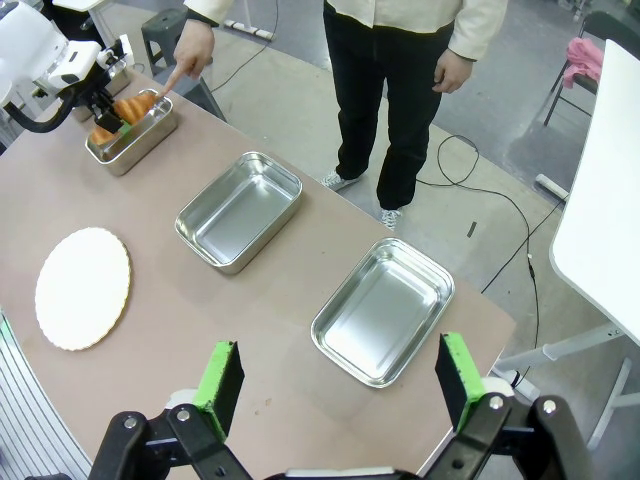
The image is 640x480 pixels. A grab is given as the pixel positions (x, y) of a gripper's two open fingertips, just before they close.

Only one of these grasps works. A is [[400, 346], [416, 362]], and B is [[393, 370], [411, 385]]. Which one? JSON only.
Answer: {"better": "A", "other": "off_balance"}

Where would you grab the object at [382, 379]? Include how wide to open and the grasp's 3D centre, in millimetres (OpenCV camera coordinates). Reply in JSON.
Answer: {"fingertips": [[317, 301], [350, 309]], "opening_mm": 47, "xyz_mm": [18, 79, 489]}

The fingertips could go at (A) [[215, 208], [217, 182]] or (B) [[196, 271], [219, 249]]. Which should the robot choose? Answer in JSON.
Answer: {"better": "B", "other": "off_balance"}

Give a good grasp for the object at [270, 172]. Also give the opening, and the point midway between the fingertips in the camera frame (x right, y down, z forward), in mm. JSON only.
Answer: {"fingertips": [[182, 262], [205, 232]], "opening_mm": 59, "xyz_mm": [-194, 0, 532]}

